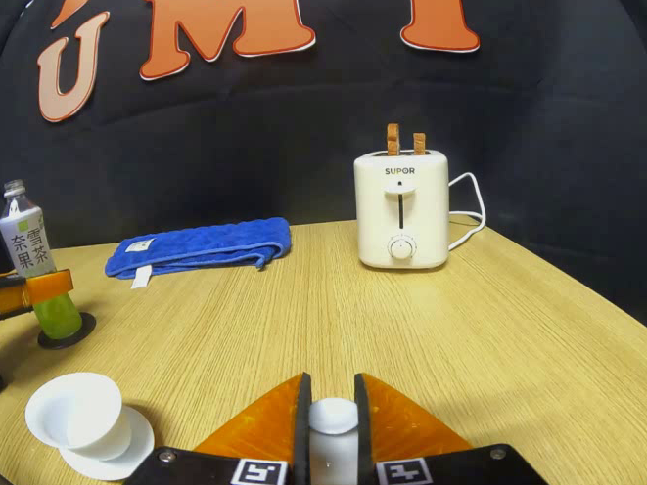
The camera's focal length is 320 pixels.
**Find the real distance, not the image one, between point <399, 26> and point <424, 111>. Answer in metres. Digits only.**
0.212

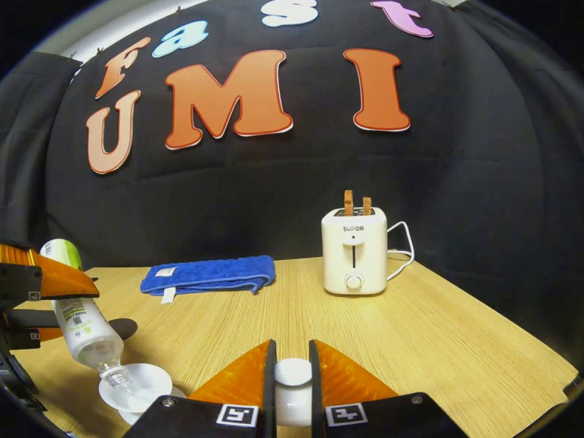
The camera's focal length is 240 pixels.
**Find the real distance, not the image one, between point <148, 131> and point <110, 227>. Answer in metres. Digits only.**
0.427

